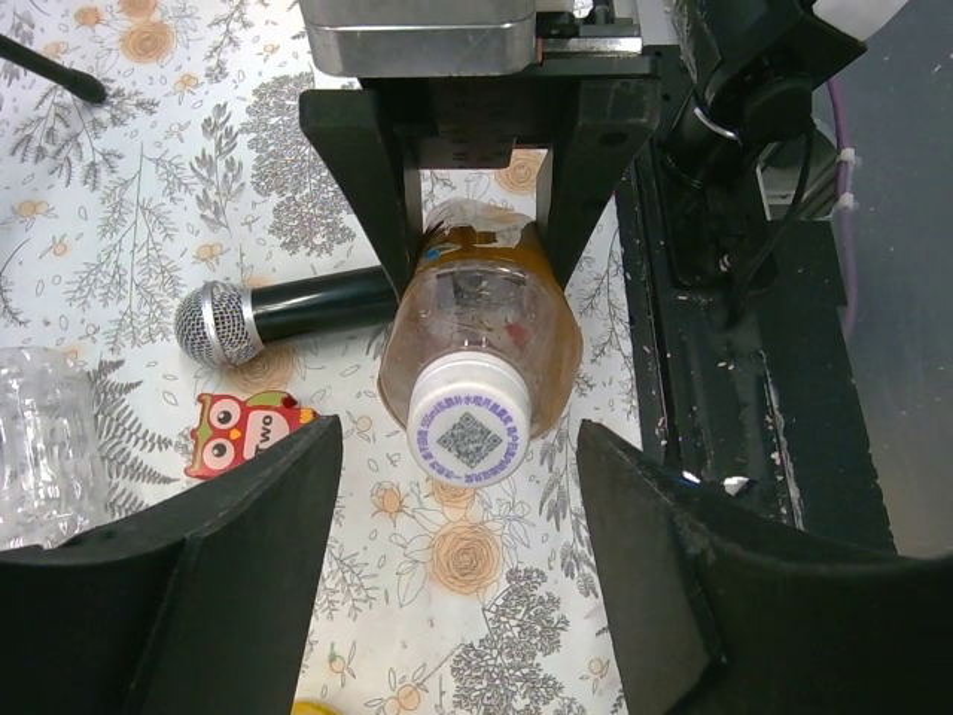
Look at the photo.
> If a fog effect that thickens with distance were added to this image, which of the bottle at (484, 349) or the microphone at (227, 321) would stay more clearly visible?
the bottle
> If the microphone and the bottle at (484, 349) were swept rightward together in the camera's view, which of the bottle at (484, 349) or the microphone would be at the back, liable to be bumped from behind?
the microphone
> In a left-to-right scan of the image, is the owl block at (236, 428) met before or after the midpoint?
before
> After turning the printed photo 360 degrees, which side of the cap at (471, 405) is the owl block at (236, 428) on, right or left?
left
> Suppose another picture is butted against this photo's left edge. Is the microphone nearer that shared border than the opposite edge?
yes
